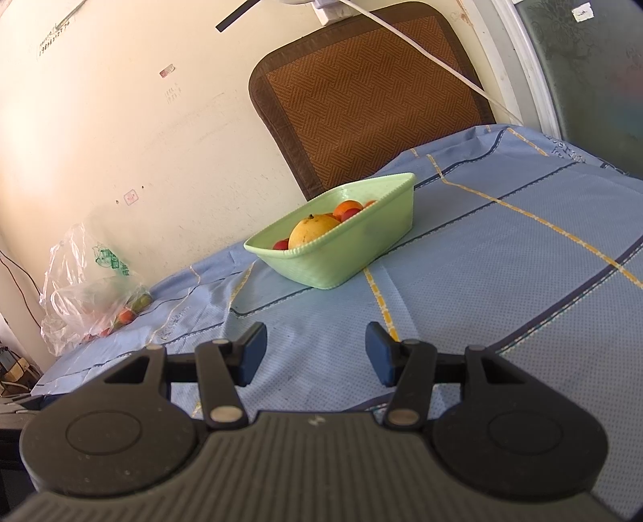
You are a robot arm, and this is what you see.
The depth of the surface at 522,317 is 14.2 cm.
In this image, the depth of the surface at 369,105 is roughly 44.6 cm.
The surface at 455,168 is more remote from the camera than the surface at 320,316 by 16.6 cm.
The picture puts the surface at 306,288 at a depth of 30.3 cm.
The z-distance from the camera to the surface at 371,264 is 28.6 cm.
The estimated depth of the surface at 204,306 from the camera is 39.8 cm.
